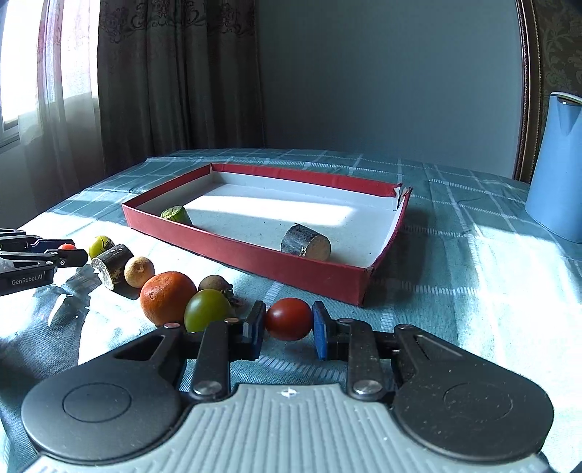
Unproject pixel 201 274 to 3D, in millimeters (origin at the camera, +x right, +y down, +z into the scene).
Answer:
(-79, 30, 240)

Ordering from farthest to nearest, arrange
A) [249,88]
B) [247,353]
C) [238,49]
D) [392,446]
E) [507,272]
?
[249,88] > [238,49] > [507,272] > [247,353] > [392,446]

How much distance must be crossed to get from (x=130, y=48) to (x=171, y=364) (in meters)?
1.166

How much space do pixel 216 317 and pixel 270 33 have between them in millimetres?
1449

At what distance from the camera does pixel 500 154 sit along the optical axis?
0.752 metres

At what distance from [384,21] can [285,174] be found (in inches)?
38.35

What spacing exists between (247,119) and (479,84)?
1.112m

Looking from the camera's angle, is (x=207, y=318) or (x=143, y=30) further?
(x=143, y=30)

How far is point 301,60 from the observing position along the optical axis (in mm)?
1083

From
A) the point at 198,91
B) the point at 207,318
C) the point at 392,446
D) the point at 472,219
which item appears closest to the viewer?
the point at 392,446

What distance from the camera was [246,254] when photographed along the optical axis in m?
0.223

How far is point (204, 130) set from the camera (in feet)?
3.509

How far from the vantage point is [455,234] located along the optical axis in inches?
10.86

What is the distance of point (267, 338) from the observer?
0.557 feet

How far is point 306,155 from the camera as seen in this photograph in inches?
24.35

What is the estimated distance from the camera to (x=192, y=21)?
2.626 feet

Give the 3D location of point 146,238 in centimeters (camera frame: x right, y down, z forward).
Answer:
(-17.2, -0.4, 30.2)

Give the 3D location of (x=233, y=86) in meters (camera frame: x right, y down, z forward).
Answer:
(-0.263, -0.757, 1.152)

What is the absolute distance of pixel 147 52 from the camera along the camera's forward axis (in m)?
0.747

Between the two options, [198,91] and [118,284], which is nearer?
[118,284]

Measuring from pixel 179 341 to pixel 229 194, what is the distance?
1.116 ft

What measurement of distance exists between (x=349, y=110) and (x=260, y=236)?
101.6 cm

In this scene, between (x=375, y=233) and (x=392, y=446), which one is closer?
(x=392, y=446)
